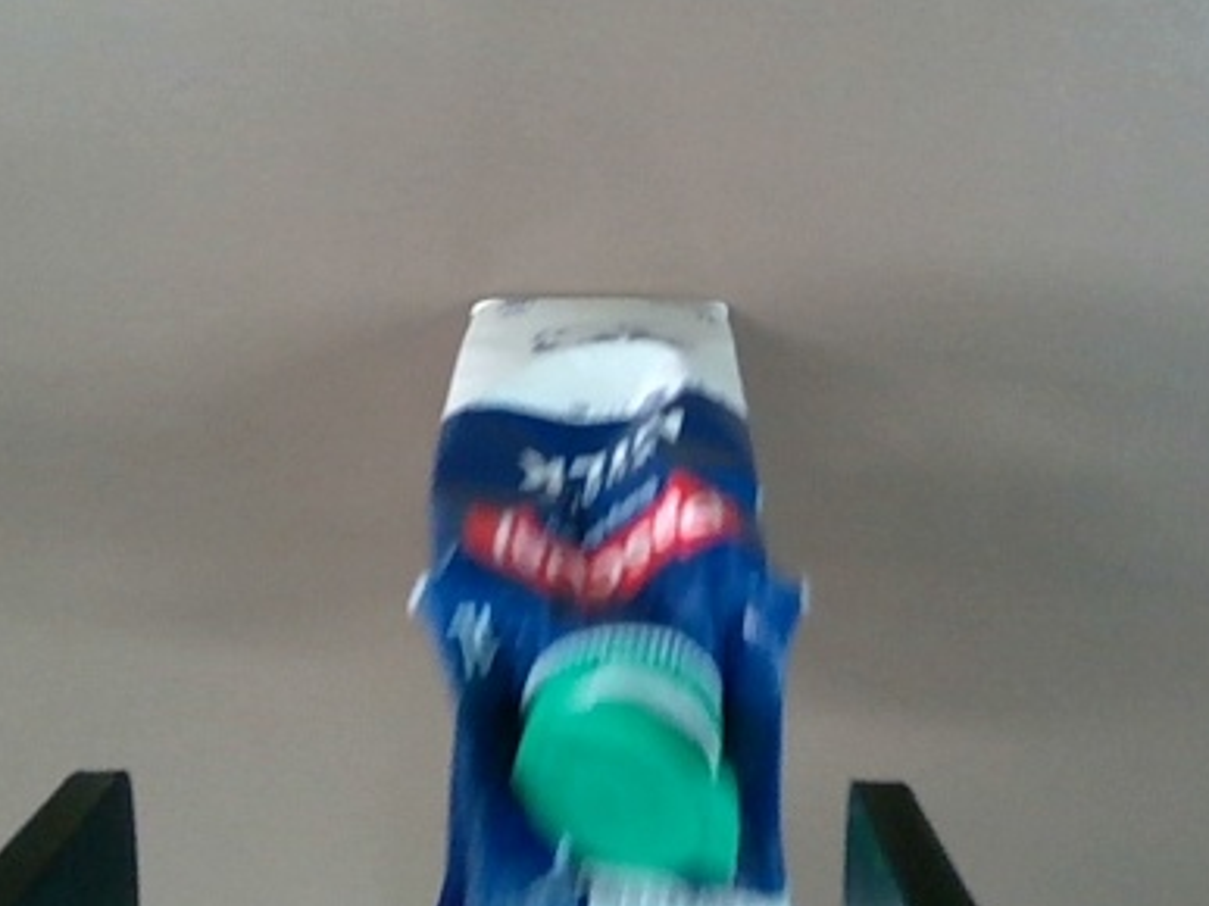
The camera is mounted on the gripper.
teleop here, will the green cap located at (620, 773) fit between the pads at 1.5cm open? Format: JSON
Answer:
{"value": false}
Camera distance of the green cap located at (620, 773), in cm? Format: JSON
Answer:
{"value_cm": 17.0}
